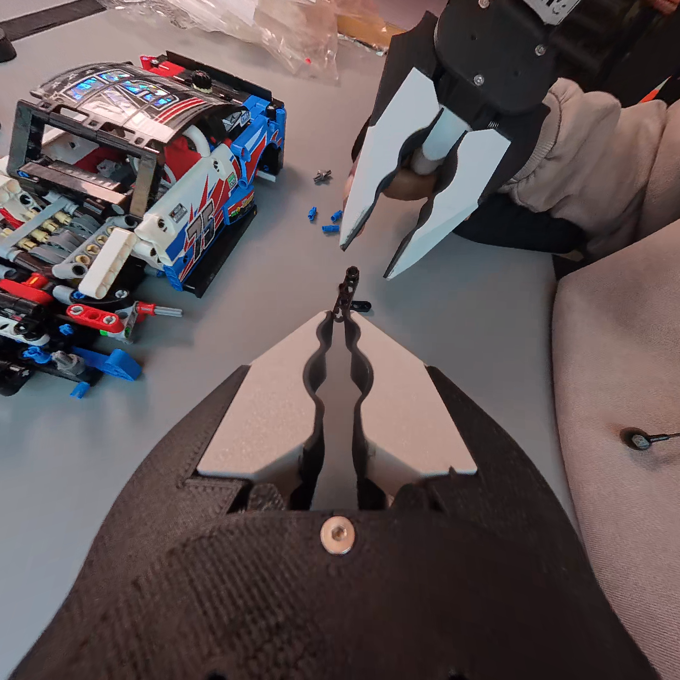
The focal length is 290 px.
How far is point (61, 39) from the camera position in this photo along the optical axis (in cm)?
29.4

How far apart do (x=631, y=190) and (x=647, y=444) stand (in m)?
0.25

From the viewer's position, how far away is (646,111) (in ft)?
0.84

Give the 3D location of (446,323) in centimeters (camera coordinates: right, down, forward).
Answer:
(8.5, -1.3, 22.9)

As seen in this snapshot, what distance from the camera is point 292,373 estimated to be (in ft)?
0.30

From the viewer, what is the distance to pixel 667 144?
249mm

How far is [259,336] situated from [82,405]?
9.6 centimetres

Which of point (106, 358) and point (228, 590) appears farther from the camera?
point (106, 358)

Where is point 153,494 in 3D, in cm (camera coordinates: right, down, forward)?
(-3.9, 3.2, 6.0)

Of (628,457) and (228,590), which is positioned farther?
(628,457)

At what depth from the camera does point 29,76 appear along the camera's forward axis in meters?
0.26

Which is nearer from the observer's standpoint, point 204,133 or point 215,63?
point 204,133

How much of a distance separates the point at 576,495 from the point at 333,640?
0.21m

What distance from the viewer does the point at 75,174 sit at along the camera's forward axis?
151 millimetres

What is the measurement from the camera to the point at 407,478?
0.07 metres

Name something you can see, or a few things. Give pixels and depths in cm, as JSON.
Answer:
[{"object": "race car model", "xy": [147, 184], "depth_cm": 15.1}, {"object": "black beam", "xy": [346, 290], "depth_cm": 15.9}, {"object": "grey table", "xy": [191, 368], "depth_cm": 16.8}]

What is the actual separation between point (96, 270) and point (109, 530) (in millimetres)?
137

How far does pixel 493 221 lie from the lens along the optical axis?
0.28 m
